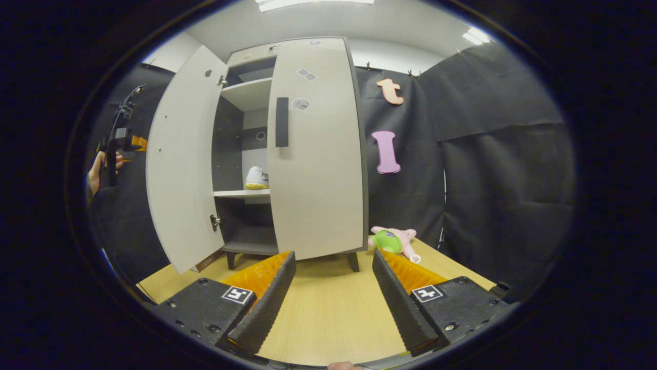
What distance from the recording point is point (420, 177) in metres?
0.99

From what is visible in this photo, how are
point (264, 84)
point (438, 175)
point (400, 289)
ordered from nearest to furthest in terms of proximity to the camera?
point (400, 289)
point (264, 84)
point (438, 175)

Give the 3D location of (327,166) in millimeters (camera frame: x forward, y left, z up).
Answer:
(441, 7, 68)

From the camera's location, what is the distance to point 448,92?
713 millimetres

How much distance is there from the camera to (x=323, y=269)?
521 millimetres

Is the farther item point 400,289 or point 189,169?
point 189,169

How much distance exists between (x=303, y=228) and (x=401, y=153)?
85.9cm

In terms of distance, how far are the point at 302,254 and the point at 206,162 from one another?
452mm

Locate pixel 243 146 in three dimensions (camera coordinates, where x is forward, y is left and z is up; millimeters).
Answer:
(692, 418, 231)

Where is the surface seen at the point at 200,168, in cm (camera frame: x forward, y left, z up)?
(38.7, 39.8, 7.0)

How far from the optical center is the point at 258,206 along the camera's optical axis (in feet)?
2.34

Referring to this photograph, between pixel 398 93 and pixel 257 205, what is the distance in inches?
50.46

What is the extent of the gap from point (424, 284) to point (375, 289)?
1.363 ft

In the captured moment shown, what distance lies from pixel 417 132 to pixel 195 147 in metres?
1.24

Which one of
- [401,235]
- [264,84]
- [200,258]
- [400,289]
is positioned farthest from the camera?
[401,235]

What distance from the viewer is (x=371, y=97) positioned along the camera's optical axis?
964mm

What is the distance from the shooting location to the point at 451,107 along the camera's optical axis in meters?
0.75

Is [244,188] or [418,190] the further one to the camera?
[418,190]

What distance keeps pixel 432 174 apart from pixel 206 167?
126.0 cm

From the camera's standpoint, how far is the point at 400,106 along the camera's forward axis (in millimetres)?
969

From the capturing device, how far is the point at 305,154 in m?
0.42

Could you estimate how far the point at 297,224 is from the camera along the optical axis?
43.6 cm

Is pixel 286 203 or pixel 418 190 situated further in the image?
pixel 418 190
